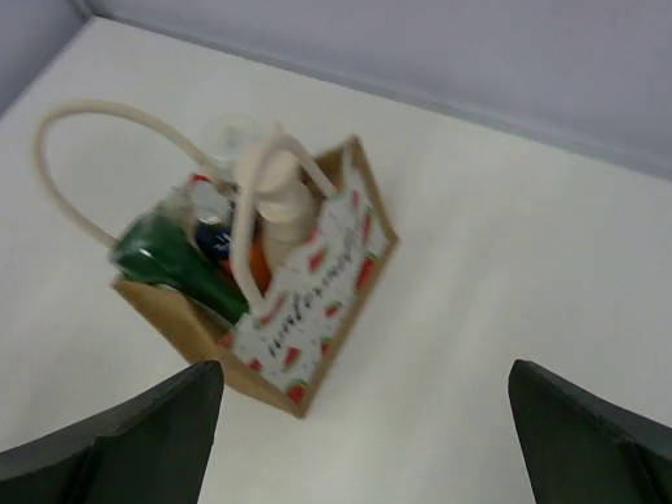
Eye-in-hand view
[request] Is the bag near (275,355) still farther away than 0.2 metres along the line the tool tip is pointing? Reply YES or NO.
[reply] NO.
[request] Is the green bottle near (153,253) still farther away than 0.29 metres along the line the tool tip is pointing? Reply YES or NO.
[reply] NO.
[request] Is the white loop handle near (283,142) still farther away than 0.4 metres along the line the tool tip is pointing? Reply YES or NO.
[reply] NO.
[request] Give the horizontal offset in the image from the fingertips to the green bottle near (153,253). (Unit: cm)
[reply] For the green bottle near (153,253): 16 centimetres to the left.
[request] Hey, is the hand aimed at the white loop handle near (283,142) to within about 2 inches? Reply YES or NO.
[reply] NO.
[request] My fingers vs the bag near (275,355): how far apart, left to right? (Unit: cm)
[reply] From here, 8 centimetres to the left.
